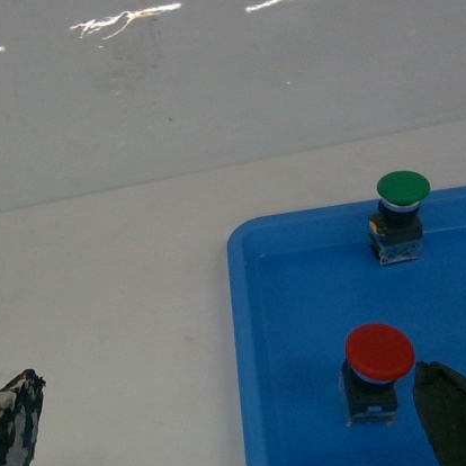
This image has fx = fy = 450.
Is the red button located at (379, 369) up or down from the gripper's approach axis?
down
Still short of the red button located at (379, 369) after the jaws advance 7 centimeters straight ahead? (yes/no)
yes
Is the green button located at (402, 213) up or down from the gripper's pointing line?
down
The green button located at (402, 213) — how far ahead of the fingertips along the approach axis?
around 25.3 centimeters
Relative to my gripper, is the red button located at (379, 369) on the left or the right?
right
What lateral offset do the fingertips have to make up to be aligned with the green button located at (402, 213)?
15.6 centimeters to the right
